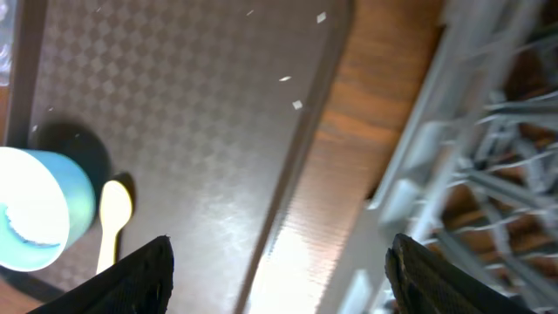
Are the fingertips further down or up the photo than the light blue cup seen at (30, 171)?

The fingertips are further down in the photo.

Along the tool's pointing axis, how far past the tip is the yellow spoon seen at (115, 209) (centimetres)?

17.0 cm from the fingertips.

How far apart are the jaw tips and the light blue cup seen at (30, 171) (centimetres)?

Close to 31.4 cm.

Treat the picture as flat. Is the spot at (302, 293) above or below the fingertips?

The spot at (302, 293) appears below the fingertips in the picture.

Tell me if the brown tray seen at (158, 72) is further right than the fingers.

no

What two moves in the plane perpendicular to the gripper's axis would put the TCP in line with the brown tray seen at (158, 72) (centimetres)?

Aligning the claw with the brown tray seen at (158, 72) in the gripper frame takes 11.3 cm to the left and 3.2 cm up.

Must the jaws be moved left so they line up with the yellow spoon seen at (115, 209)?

yes

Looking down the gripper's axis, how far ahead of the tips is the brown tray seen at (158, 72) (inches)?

It's 8.0 in.

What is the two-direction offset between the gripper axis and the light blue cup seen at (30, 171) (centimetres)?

It's 25.1 cm to the left and 6.1 cm down.

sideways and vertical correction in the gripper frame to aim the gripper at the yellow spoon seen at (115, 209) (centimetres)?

To line the gripper up with the yellow spoon seen at (115, 209) in its own frame, it should move 16.8 cm to the left and 10.1 cm down.

